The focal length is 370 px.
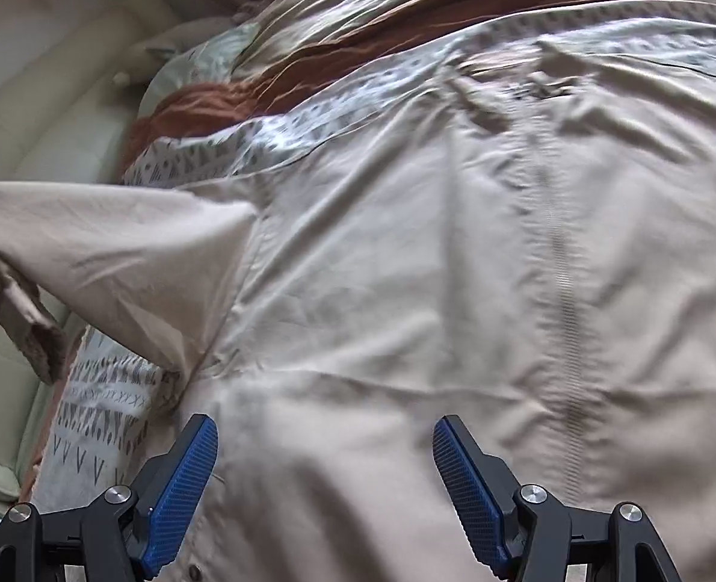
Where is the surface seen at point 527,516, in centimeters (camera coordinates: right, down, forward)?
(3.9, 4.8, 6.6)

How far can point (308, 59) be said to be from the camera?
0.419 meters

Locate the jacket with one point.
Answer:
(450, 279)

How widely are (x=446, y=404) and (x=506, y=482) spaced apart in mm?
120

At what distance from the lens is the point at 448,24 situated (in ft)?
1.127

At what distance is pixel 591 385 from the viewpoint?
16.1cm

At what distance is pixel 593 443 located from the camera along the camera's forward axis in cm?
14.6

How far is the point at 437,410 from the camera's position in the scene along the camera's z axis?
19.6cm

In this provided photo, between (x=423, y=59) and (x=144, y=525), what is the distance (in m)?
0.393

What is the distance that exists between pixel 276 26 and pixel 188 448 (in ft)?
2.559

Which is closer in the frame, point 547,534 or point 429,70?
point 547,534

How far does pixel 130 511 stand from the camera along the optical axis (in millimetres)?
60

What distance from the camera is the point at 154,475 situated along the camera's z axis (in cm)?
7.3

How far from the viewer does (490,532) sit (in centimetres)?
6.7

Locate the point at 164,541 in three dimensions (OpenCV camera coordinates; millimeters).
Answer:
(-41, 54, 60)

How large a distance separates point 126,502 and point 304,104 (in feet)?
1.420

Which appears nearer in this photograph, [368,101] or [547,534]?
[547,534]

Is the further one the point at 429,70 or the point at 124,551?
the point at 429,70
